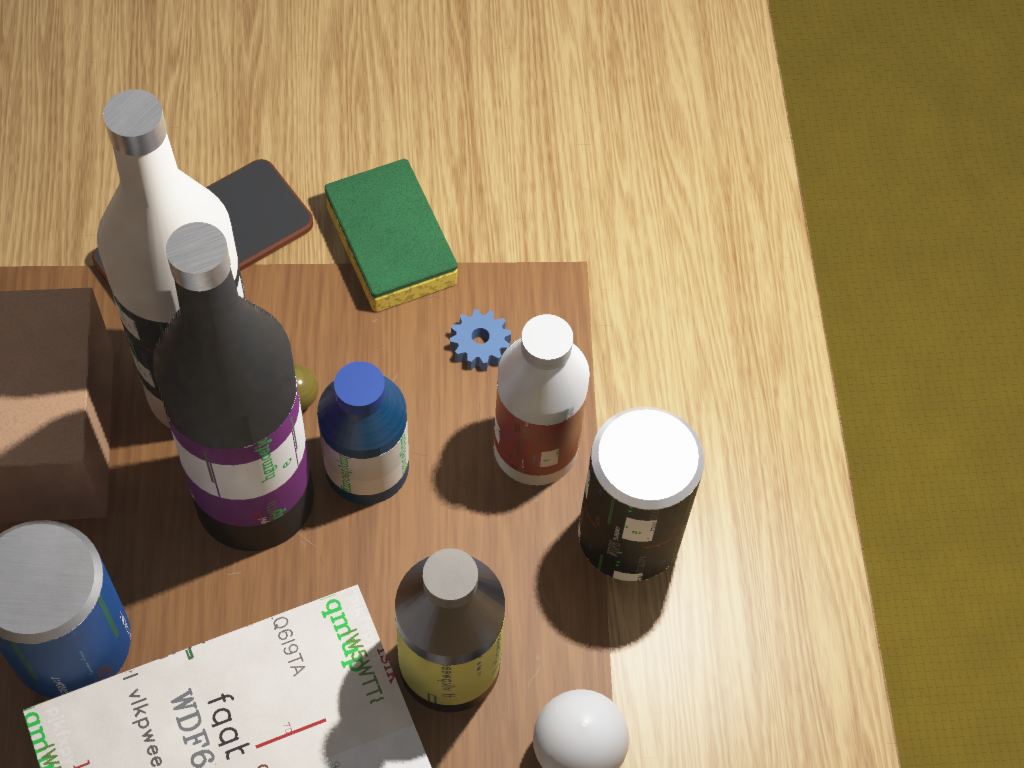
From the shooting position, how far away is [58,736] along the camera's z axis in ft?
3.368

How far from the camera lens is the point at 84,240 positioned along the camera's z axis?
4.012ft

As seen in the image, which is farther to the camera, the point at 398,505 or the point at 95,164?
the point at 95,164

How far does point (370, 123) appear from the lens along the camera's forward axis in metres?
1.277

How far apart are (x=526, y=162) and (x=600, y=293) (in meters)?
0.119

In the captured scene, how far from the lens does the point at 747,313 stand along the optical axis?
3.982 feet

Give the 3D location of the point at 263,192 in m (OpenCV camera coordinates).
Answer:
(-0.174, -0.134, 1.234)

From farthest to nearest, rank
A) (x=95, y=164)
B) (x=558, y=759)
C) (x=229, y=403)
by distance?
(x=95, y=164), (x=558, y=759), (x=229, y=403)

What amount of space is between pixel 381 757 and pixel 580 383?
9.80 inches

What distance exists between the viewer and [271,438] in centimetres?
99.5

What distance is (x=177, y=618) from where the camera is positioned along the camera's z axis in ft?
3.596

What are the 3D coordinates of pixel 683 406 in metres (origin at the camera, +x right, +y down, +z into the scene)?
(0.115, 0.015, 1.179)

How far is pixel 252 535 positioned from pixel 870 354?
114.0cm

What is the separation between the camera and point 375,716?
1.038 metres

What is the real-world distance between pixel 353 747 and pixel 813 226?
1.276m

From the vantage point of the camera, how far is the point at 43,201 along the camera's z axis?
1.237 m

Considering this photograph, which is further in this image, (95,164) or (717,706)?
(95,164)
